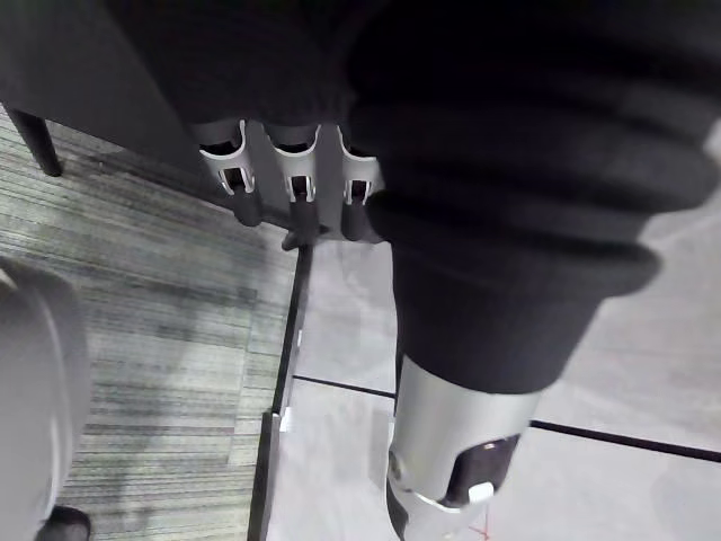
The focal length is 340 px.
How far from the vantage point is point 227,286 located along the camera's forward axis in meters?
0.653

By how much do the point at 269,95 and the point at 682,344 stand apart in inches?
11.57

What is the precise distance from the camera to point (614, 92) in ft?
0.128

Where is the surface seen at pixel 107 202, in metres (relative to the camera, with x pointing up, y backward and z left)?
(0.128, -0.558, 0.430)

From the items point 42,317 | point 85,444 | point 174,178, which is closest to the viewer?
point 42,317

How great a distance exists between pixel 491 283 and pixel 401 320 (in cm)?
2.2

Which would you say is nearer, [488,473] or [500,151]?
[500,151]

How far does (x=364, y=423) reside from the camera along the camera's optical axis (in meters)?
0.472

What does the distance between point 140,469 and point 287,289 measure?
387 mm

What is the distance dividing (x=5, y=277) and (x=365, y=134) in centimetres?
15.0

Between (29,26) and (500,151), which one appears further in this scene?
(29,26)

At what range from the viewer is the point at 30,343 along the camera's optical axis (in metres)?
0.117

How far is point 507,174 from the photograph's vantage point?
4.5cm

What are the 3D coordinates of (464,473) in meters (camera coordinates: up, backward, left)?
(-0.038, -0.067, -0.019)

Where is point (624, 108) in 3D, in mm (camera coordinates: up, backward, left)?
(20, -40, -30)

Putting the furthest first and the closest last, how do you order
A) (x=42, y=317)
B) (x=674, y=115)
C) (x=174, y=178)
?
(x=174, y=178)
(x=42, y=317)
(x=674, y=115)

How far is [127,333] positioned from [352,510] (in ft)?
1.449

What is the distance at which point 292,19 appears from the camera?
0.053m

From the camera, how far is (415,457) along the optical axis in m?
0.070

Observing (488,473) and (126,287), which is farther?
(126,287)

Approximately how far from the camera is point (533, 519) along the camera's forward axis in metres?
0.275

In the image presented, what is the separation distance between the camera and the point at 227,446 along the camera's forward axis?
618 millimetres

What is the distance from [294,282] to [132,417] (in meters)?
0.360
